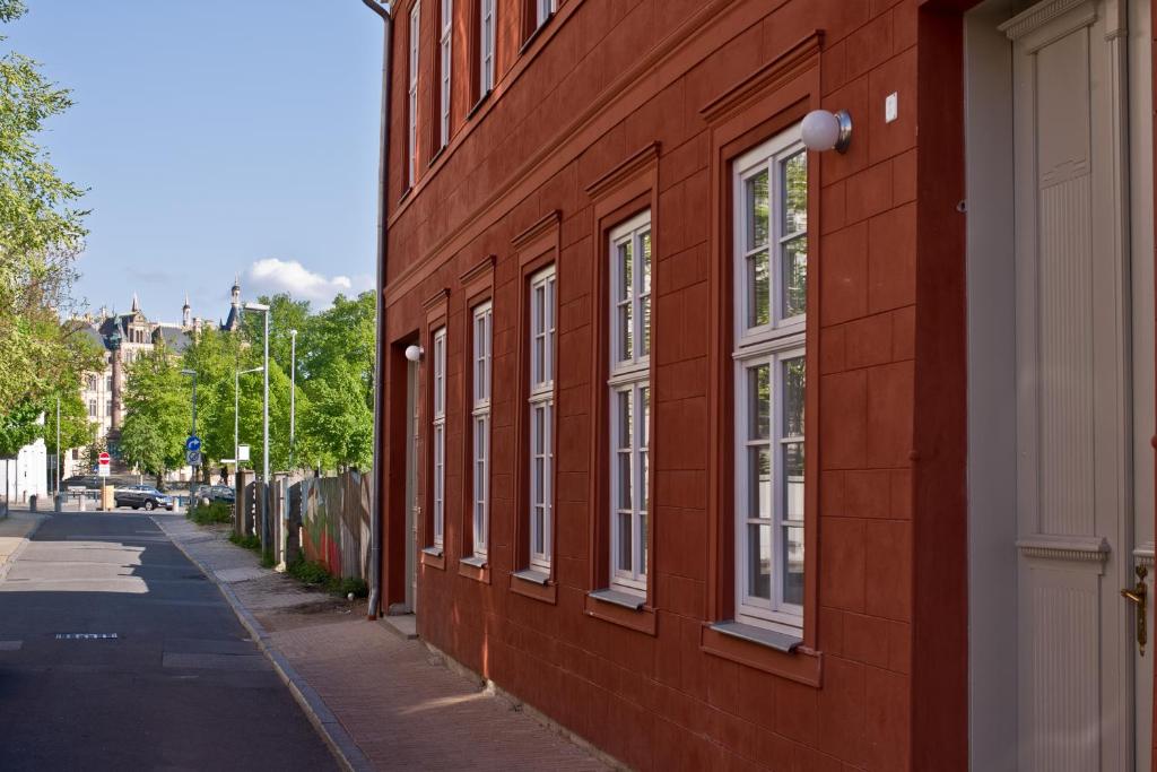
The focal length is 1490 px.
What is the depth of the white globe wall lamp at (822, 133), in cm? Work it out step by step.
Opposite edges: (799, 130), (852, 130)
Real span ≈ 21.8 cm
Span in pixels = 852 − 799 = 53 px
Distance from the camera = focal length × real span ÷ span in pixels = 1490 × 21.8 ÷ 53 = 612.9 cm
